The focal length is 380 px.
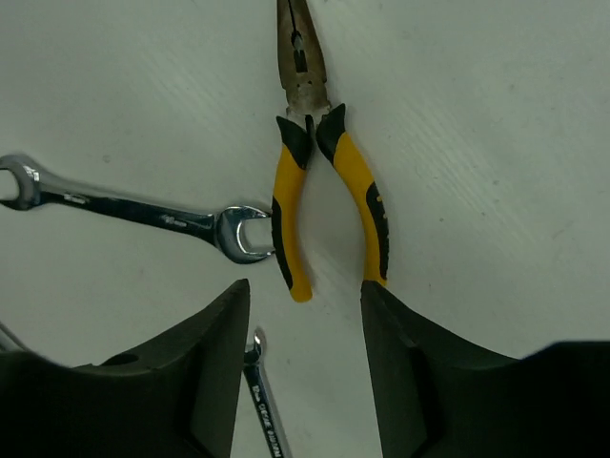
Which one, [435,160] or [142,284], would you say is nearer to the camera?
[435,160]

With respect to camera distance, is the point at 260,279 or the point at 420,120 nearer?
the point at 420,120

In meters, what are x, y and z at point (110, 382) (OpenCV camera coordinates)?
(-0.024, 0.018, 0.045)

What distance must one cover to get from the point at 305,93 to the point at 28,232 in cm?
19.2

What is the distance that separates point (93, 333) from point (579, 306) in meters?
0.291

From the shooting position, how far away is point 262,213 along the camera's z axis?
20.3 centimetres

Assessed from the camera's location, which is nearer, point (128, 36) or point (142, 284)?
point (128, 36)

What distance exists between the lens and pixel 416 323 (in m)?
0.098

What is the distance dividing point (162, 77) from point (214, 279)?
11.3cm

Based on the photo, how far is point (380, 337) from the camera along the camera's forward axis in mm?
108

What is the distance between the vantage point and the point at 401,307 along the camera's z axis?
0.111 metres

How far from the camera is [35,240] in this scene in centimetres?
23.1

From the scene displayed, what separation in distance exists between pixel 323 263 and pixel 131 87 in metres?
0.140

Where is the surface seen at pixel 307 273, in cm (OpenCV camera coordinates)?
(-0.1, 2.4, 21.2)

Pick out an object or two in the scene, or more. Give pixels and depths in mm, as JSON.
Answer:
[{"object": "yellow-handled pliers", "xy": [286, 219], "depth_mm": 193}, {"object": "wrench", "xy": [143, 212], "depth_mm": 213}]

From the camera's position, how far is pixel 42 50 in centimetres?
19.7

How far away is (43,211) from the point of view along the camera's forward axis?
0.736 ft

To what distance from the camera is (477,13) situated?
16.7cm
